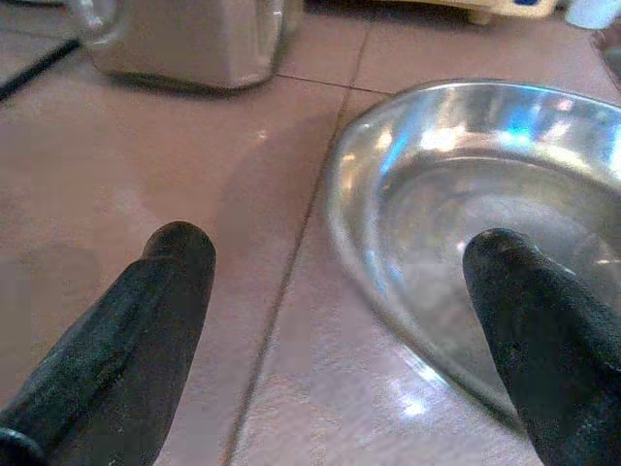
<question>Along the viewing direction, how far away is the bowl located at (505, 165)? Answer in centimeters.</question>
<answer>About 20 cm from the camera.</answer>
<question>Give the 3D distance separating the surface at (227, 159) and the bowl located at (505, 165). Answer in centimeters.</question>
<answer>14 cm or so.</answer>
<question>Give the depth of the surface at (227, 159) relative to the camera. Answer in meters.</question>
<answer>Around 0.20 m.</answer>
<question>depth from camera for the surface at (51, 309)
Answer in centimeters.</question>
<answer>Somewhere near 14 cm.</answer>
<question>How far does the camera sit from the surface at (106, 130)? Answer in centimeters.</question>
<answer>That's 21 cm.</answer>
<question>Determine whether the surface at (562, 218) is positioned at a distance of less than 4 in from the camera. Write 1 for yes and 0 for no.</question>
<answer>0</answer>
